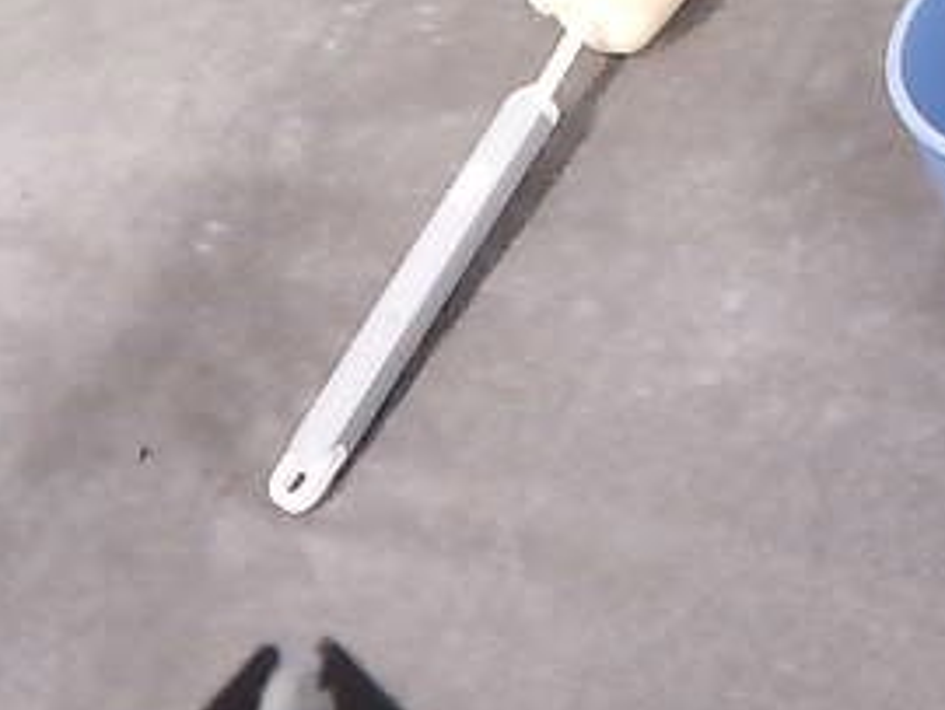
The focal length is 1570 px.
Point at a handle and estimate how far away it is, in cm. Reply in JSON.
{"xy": [355, 393], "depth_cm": 48.3}
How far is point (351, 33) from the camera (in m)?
0.616
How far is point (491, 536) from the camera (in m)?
0.444
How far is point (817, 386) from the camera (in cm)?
42.4
